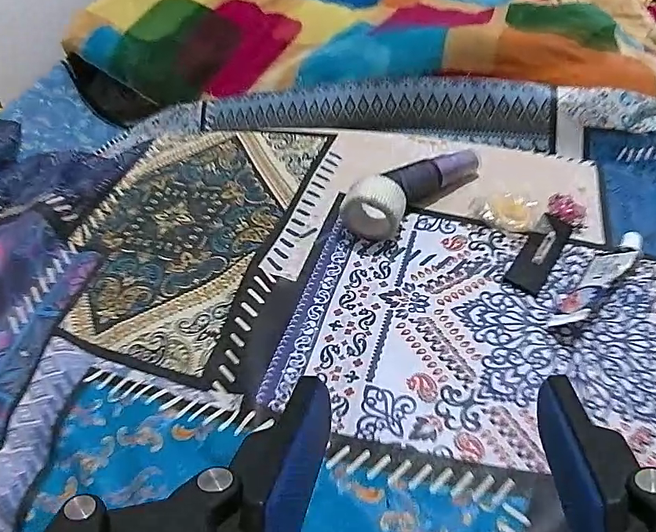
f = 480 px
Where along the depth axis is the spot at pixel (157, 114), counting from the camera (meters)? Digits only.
0.600
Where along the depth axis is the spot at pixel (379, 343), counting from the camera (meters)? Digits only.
0.257
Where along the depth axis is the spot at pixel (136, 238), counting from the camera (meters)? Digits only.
0.337
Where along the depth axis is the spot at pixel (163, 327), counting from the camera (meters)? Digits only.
0.279
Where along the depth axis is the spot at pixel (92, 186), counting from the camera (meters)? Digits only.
0.378
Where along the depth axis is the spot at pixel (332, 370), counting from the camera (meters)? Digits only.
0.249
